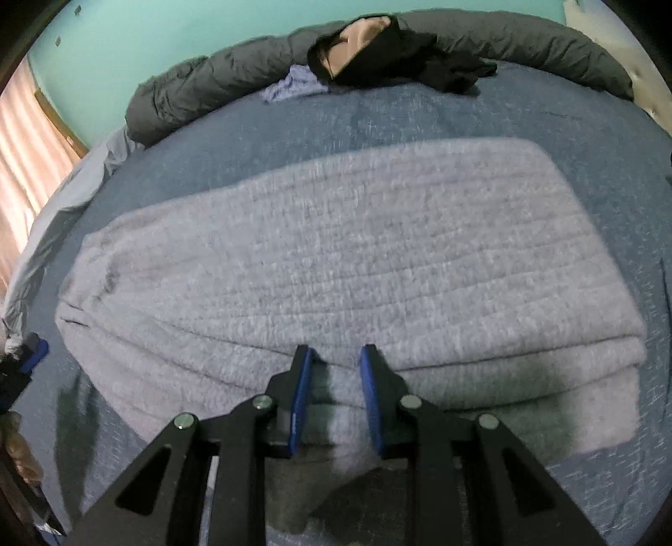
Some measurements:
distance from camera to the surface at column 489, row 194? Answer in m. 0.148 m.
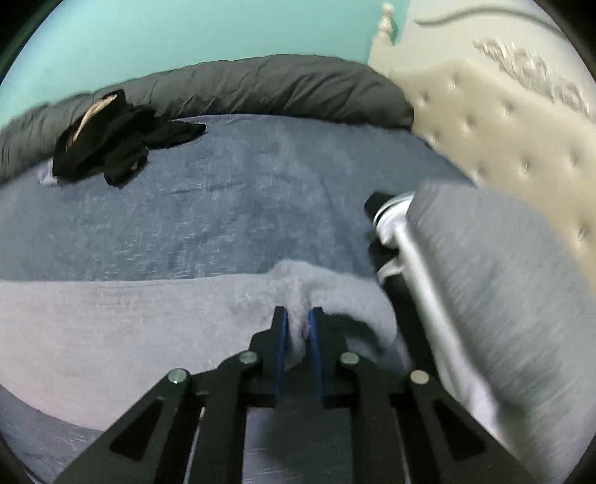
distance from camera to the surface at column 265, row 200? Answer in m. 0.296 m.
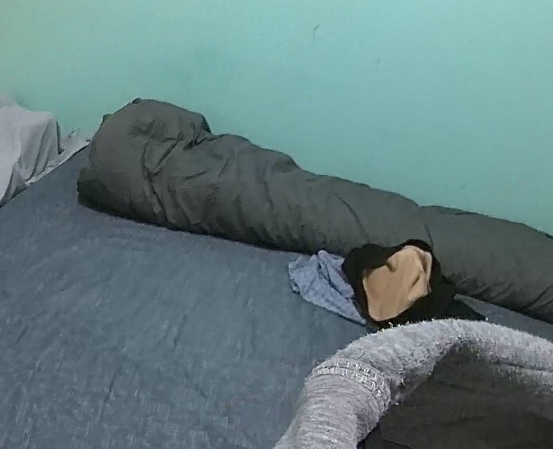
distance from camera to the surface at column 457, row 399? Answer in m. 0.108 m.
